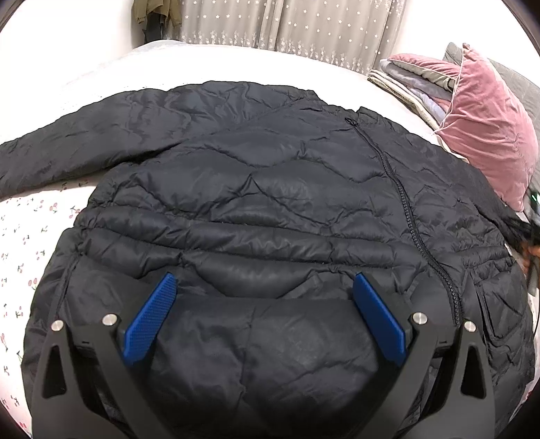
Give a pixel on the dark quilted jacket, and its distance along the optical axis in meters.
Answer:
(272, 204), 0.158 meters

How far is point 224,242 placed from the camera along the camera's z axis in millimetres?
135

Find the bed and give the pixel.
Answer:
(81,89)

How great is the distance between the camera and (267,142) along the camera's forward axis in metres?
0.195

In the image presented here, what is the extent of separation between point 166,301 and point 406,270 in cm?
17.3

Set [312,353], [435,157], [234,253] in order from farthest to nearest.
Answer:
[435,157] > [234,253] > [312,353]

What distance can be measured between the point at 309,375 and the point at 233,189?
0.129m

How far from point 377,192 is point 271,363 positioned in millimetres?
182

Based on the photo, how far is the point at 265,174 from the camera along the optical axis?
17.1 centimetres

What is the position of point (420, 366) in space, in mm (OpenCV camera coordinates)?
(47, 46, 42)

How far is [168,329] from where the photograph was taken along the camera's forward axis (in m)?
0.085

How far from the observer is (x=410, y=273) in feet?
0.484

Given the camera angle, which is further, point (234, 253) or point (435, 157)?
point (435, 157)

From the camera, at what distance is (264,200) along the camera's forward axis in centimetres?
15.8

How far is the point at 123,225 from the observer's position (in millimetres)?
121

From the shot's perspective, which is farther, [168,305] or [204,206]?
[204,206]

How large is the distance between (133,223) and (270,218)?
0.096 meters

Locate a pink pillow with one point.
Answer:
(488,127)

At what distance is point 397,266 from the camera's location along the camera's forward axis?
0.489 ft

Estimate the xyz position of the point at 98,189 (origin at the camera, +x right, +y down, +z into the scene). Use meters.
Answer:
(-0.141, -0.024, 0.134)
